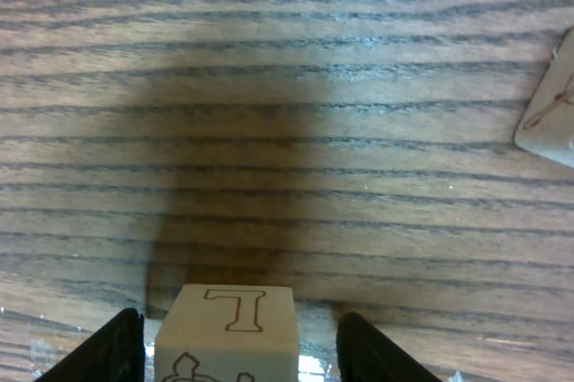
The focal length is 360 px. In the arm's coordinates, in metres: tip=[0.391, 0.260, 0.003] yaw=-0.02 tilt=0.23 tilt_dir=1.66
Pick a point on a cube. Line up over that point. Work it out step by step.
Cube: at (226, 358)
Where the gripper would land: (248, 329)
Offset right in the picture ≈ -0.004 m
Offset up in the picture ≈ 0.007 m (as if seen from straight overhead; perspective puts the point's pixel below the landing spot)
Picture right, in the arm's axes = (cos(yaw), sin(yaw)) = (cos(-0.02), sin(-0.02)) = (1.000, -0.020)
Picture up, in the arm's axes = (-sin(yaw), cos(yaw)) = (0.020, 1.000)
Move = offset right * picture right + offset up * picture up = -0.004 * (1.000, -0.020) + 0.007 * (0.020, 1.000) = (-0.004, 0.007) m
Goal = tip + move = (0.391, 0.260) + (-0.004, 0.007) = (0.387, 0.267) m
Distance to move = sqrt((-0.004)^2 + 0.007^2) = 0.008 m
Lined up before moving (within 0.02 m)? 0.008 < 0.02, so yes
